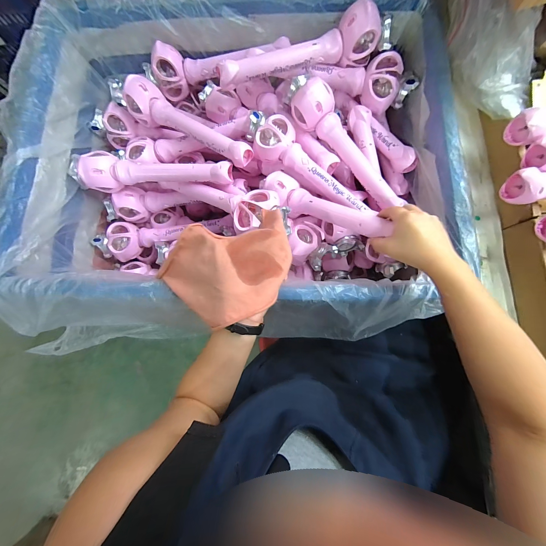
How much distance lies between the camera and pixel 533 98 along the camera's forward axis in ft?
1.226

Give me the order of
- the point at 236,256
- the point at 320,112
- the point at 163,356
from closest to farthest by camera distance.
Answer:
the point at 236,256 → the point at 320,112 → the point at 163,356

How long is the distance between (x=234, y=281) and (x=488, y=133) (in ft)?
1.781

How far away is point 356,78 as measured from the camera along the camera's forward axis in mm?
503

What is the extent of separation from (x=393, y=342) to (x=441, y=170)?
1.163 feet

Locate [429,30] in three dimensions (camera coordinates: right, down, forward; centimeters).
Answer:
(30.5, -47.5, 45.8)

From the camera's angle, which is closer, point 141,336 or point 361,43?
point 361,43

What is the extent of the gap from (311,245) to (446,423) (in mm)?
440

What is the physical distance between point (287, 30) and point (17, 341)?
60.16 inches

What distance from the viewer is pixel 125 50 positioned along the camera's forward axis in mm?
570

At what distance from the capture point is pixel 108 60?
58.6 cm

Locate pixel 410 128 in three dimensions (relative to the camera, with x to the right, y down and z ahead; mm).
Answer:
(299, -314, 510)

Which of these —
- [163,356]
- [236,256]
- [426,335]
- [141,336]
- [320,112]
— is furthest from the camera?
[163,356]

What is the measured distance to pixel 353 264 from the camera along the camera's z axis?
0.616 m

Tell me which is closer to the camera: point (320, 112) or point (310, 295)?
point (310, 295)

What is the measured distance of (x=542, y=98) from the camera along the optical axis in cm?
37.2

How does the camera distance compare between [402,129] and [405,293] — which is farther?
[402,129]

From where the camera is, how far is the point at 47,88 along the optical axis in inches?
18.73

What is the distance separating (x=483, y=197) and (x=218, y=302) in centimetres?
49.6

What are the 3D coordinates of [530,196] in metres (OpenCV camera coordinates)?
(0.360, -0.107, 0.328)

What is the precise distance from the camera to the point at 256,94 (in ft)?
1.888

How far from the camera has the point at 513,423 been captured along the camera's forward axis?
0.798ft

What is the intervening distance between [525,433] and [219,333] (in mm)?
340
